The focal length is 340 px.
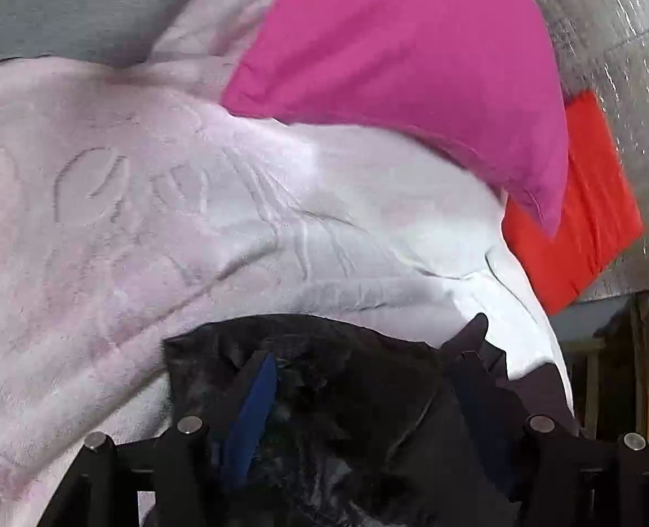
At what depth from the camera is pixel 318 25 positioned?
13.8cm

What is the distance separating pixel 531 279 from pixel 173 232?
63.5 cm

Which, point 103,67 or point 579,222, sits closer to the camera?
point 103,67

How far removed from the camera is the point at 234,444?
0.07 meters

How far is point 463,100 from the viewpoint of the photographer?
17.1cm

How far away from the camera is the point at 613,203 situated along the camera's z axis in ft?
1.80

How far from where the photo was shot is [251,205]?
0.797 ft

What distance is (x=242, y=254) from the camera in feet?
0.74

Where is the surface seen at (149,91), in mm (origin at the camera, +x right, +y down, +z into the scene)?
(-133, -126, 206)

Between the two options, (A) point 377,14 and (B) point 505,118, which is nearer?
(A) point 377,14

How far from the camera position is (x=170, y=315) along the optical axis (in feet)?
0.58

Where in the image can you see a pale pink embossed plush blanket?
(85, 222)

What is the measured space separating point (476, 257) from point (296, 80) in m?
0.32

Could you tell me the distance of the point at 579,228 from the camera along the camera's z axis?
1.840 ft

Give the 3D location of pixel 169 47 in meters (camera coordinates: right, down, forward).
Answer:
(-0.129, -0.171, 0.213)

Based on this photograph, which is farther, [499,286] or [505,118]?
[499,286]

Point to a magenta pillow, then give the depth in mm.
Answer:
[407,34], 145 mm

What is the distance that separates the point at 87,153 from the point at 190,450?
0.19 metres

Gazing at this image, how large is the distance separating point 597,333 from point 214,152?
1286mm
